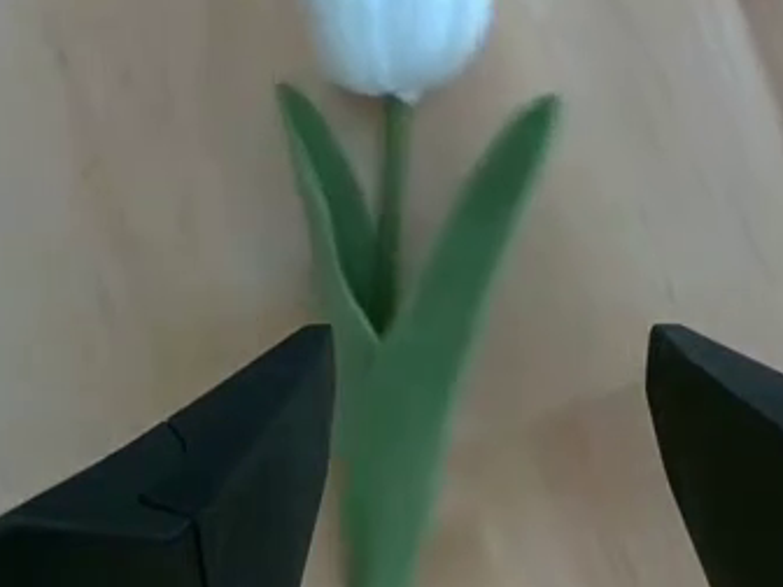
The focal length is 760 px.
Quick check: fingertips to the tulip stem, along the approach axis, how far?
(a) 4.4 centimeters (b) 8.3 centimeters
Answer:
(a) 4.4 centimeters
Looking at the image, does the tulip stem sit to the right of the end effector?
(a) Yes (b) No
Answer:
(b) No
